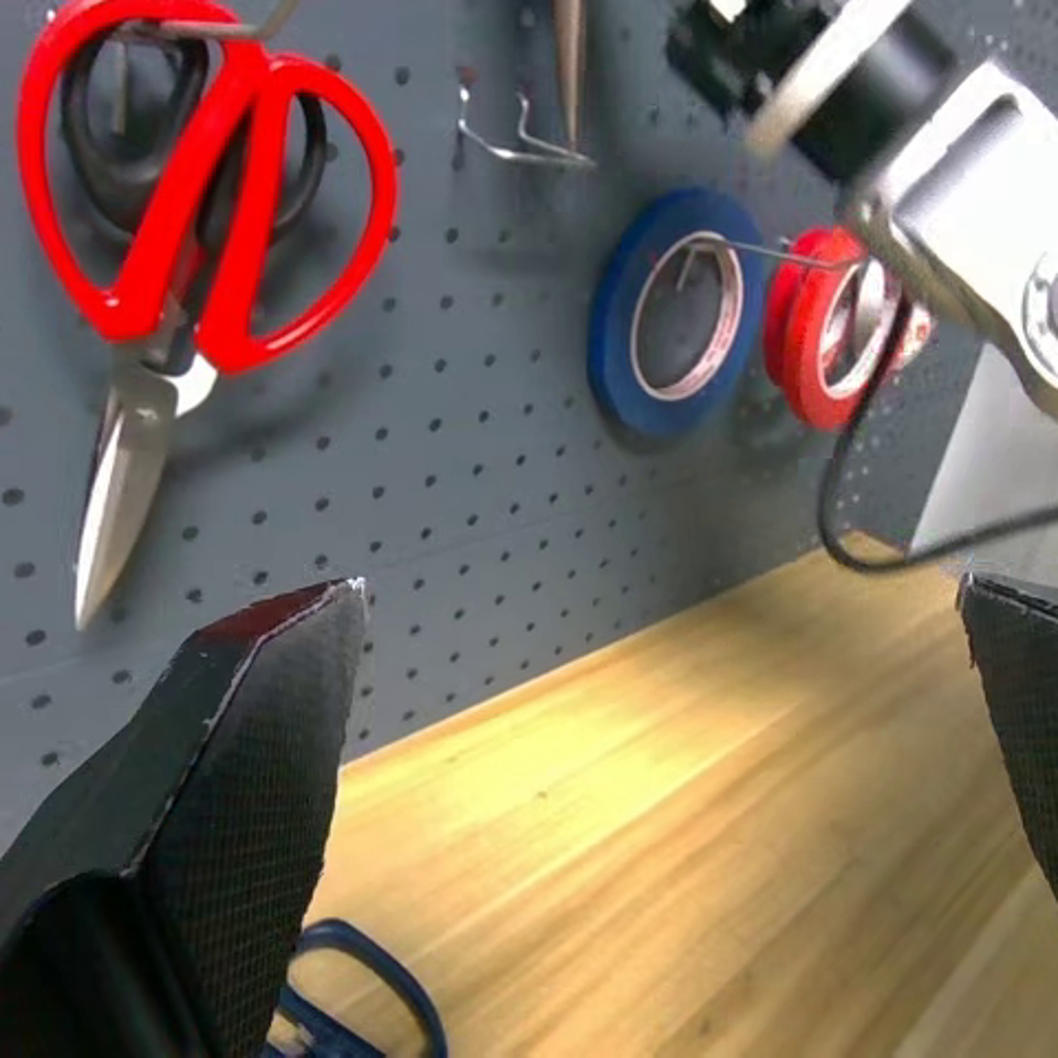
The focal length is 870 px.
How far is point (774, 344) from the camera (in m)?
0.443
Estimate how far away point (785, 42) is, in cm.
24.8
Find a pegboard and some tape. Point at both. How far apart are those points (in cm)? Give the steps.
Pegboard: pixel (426, 452), depth: about 35.4 cm
Tape: pixel (671, 225), depth: about 36.6 cm
Offset in the image plane: about 14.0 cm
Depth offset = 36.6 - 35.4 = 1.2 cm
Straight-line distance = sqrt(offset in the image plane^2 + depth offset^2) = sqrt(14.0^2 + 1.2^2) = 14.1 cm
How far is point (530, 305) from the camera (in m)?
0.352
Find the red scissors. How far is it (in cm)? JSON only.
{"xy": [197, 208], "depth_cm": 21.0}
